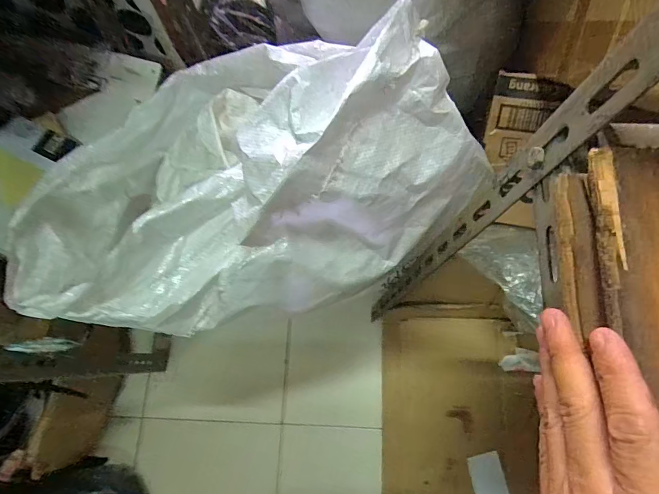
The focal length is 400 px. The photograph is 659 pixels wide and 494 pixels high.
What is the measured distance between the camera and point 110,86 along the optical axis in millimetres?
625

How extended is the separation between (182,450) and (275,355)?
0.282 meters

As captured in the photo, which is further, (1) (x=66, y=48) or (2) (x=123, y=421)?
(2) (x=123, y=421)

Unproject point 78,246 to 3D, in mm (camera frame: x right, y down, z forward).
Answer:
(-289, 0, 463)

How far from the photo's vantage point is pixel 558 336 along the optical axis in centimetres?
19.4

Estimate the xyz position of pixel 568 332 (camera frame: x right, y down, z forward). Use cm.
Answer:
(11.8, 4.2, 19.3)

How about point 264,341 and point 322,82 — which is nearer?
point 322,82

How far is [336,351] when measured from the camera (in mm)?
894

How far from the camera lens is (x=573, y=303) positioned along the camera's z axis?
0.200 meters

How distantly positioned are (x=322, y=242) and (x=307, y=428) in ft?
1.935

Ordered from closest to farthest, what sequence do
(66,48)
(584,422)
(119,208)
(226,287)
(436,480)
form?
1. (584,422)
2. (226,287)
3. (119,208)
4. (66,48)
5. (436,480)

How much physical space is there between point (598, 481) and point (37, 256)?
504 millimetres

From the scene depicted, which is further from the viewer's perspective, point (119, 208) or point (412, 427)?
point (412, 427)

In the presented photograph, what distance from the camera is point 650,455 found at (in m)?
0.146

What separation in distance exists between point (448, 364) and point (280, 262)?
0.557 m

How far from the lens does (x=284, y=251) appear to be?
0.415 meters

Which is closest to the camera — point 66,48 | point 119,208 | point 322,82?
point 322,82

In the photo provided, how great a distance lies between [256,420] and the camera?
2.861 feet

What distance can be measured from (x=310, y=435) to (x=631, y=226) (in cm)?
80.4

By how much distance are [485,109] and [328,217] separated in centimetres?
45.3

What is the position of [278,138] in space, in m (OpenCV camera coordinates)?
(-0.043, -0.093, 0.343)

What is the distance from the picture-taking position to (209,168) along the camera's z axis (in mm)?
462

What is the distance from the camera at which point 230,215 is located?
407mm
